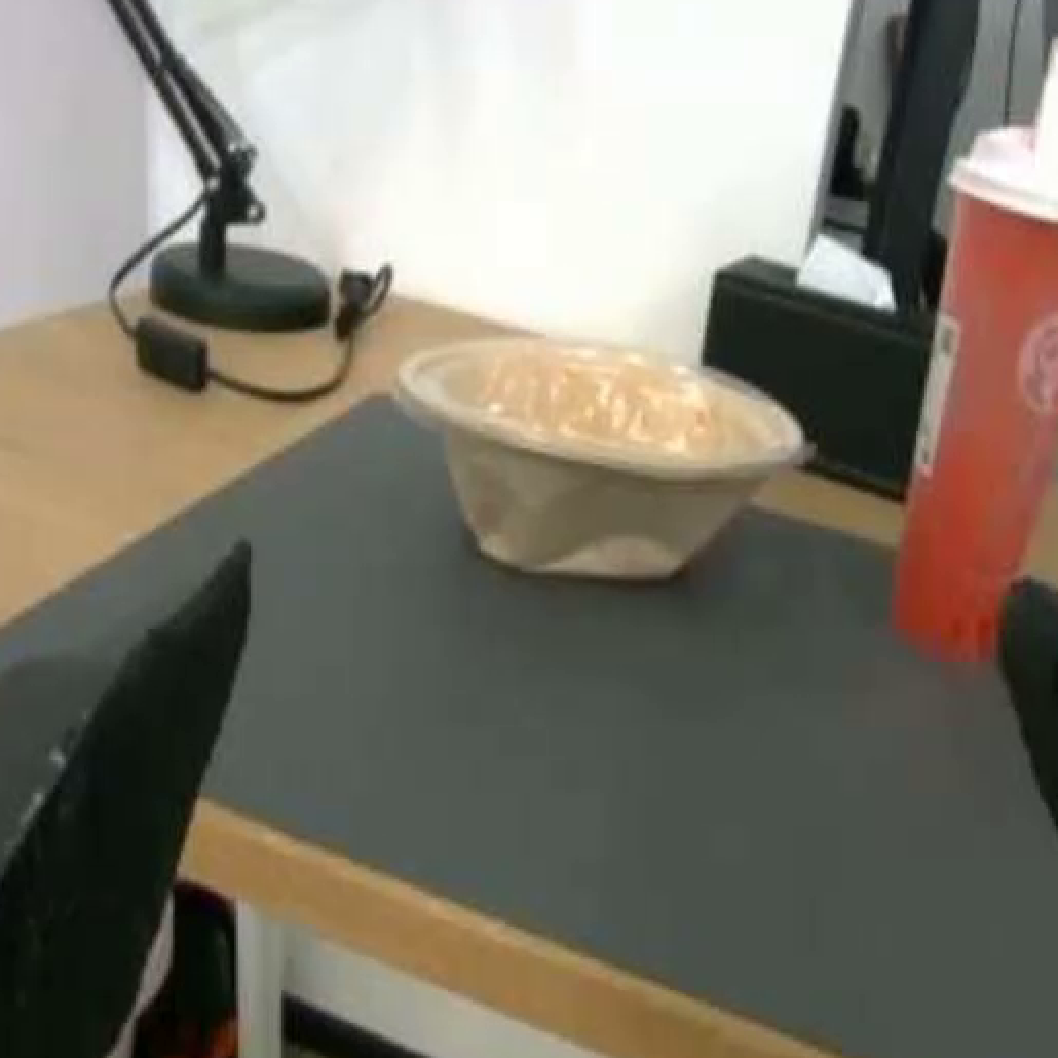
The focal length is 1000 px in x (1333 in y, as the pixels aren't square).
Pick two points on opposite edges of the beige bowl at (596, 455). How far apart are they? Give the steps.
Physical size ≈ 12.2 cm
Edge pixels: (581, 573), (611, 349)
Size in the image = √((611 − 581)² + (573 − 349)²) = 226 px
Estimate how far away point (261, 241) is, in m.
1.026
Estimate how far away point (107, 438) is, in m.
0.561
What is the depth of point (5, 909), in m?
0.081
